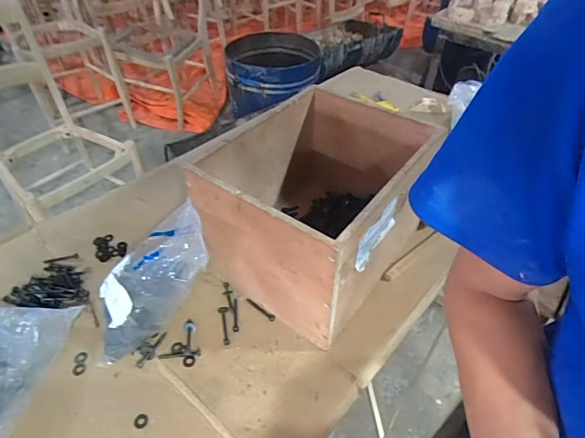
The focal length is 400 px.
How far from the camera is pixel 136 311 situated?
1.860ft

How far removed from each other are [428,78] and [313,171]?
126.2cm

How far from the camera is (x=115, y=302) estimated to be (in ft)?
1.859

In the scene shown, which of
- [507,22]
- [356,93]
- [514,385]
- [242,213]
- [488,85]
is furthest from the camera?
[507,22]

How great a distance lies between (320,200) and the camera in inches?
33.14

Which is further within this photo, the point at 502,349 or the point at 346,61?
the point at 346,61

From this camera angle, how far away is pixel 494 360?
0.959 ft

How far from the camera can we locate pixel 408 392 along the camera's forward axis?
137.7 cm

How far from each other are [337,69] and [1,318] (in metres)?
2.571

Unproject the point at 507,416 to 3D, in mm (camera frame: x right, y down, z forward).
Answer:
(148, 136, 273)

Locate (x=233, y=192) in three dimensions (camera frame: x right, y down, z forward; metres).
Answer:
(-0.077, -0.035, 0.519)

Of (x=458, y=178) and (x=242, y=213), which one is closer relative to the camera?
(x=458, y=178)

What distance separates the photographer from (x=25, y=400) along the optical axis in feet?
1.776

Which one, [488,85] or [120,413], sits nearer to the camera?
[488,85]

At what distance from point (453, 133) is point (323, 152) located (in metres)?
0.590

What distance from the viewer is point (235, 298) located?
686mm

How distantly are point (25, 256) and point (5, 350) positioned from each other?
27.0 cm

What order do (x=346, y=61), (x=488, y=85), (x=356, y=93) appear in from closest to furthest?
(x=488, y=85) → (x=356, y=93) → (x=346, y=61)

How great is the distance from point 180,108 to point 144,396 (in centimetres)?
239.9

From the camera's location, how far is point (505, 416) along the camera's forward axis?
27.3 centimetres

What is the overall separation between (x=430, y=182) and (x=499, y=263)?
0.246ft

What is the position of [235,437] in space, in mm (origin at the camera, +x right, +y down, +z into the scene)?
(-75, 287, 519)

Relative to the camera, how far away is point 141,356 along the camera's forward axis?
0.602m
